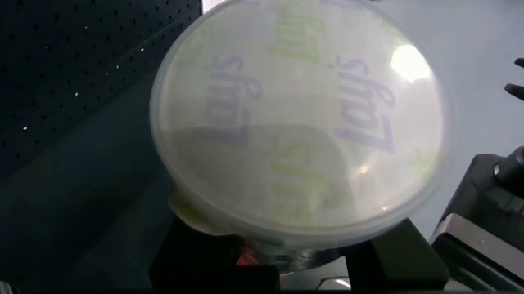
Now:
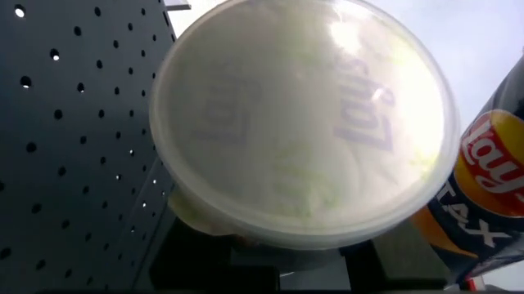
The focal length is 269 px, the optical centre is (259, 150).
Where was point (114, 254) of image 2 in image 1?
[118, 64]
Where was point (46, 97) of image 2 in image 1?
out of view
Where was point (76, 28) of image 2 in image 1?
out of view
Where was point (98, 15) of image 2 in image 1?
out of view
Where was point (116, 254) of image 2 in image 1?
[119, 66]
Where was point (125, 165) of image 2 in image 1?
[142, 22]
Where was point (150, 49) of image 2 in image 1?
out of view
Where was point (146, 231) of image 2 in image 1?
[140, 70]
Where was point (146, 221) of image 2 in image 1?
[142, 64]
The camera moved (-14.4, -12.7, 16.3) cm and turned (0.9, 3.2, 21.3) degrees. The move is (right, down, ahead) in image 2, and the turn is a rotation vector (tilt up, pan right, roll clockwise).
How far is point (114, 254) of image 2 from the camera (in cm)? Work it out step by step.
Match in image 1: (118, 64)
Lens distortion: small
With the camera's turn undone = (118, 64) rotated by (-0.9, -3.2, -21.3) degrees = (77, 127)
Shift in y = 127 − 254 = -127 px
Pixels from centre = 127 − 150 = -23 px
Depth = (focal length × move down − pixels from centre × move ahead) / shift = (269 × (-12.7) − (-23) × 16.3) / (-127) = (-3416.3 − (-374.9)) / (-127) = -3041.4 / (-127) = 23.9 cm
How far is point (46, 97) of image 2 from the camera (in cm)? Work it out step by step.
Match in image 1: out of view, so can't triangulate
Estimated depth ≈ 18.1 cm
